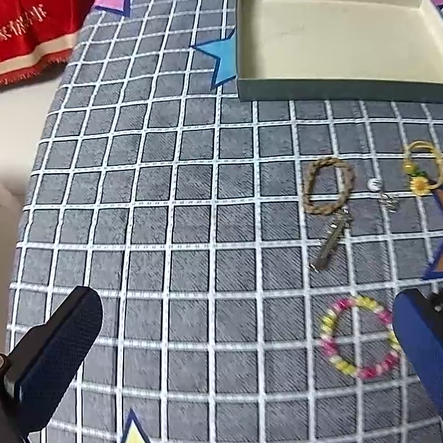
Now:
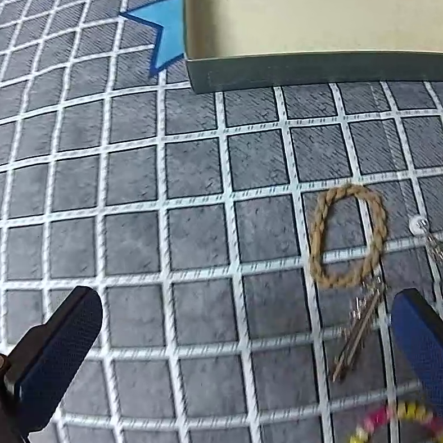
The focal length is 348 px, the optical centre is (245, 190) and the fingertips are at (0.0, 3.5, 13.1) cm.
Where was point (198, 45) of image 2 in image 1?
[243, 72]
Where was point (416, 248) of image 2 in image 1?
[372, 199]
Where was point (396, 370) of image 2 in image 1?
[358, 274]
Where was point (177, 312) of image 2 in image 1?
[219, 223]
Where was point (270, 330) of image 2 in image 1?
[274, 235]
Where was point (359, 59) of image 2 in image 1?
[347, 84]
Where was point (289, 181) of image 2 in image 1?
[293, 154]
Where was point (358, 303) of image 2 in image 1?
[331, 225]
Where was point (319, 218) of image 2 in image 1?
[310, 175]
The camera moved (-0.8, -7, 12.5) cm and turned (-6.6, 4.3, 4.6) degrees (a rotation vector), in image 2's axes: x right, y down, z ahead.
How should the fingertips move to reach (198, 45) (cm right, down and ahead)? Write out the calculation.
Same point in image 1: (243, 72)
Lens distortion: too large to triangulate
Depth by eye ≈ 23.0 cm
Right of the camera ≈ -3.3 cm
Down from the camera ≈ -10.3 cm
From the fingertips = (right, down, depth) − fingertips = (-3.3, -10.3, 23.0) − (0.0, 3.5, 13.1) = (-3.3, -13.8, 9.9) cm
Would closing now pinch that exact spot? no
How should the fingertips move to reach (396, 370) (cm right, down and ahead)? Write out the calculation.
Same point in image 1: (358, 274)
Lens distortion: too large to triangulate
Depth by eye ≈ 16.3 cm
Right of the camera ≈ 8.5 cm
Down from the camera ≈ 10.1 cm
From the fingertips = (right, down, depth) − fingertips = (8.5, 10.1, 16.3) − (0.0, 3.5, 13.1) = (8.5, 6.6, 3.2) cm
Would closing now pinch that exact spot? no
